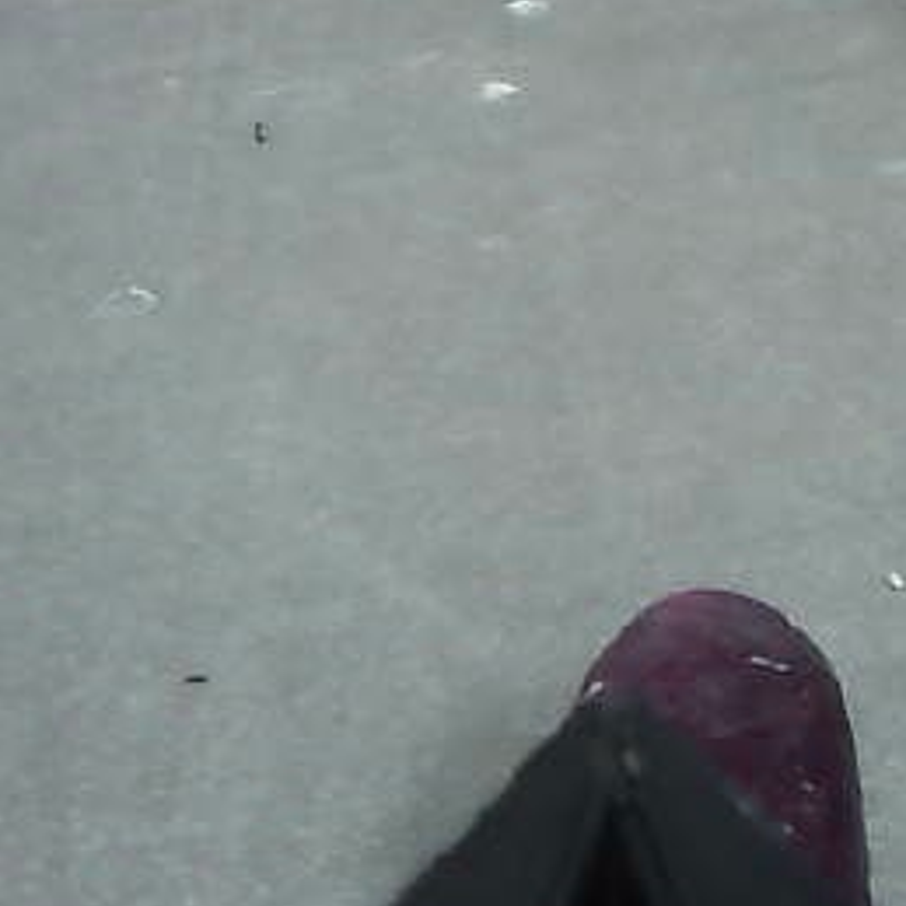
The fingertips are 11.0 centimeters off the tabletop.
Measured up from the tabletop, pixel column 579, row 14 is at 0.0 centimeters.
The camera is 20.6 centimeters above the tabletop.
